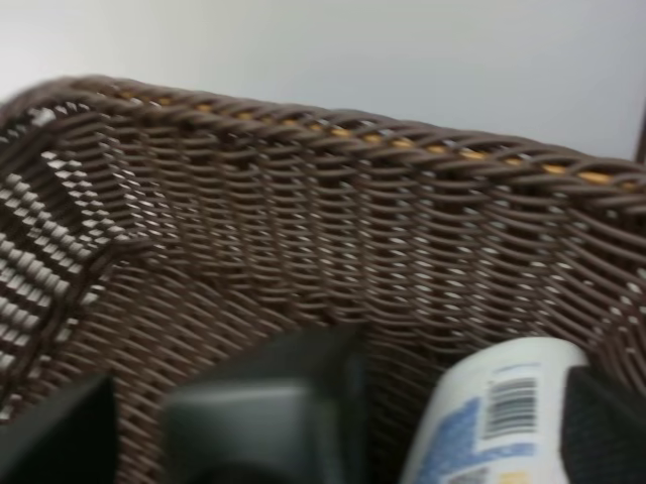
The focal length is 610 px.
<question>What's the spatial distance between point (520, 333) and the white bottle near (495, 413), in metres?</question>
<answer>0.057</answer>
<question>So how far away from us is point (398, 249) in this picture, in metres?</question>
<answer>0.225</answer>
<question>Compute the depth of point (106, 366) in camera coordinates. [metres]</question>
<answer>0.279</answer>
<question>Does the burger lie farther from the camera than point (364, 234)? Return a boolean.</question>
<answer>not in this picture</answer>
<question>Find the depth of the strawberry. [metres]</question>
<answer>not in this picture</answer>
